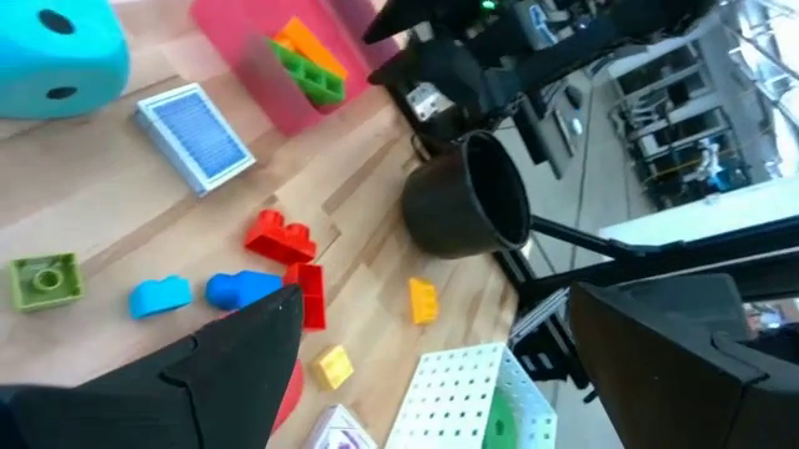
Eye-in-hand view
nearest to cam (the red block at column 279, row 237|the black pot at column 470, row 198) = The red block.
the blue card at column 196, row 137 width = 0.092 m.
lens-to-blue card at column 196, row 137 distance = 0.366 m.
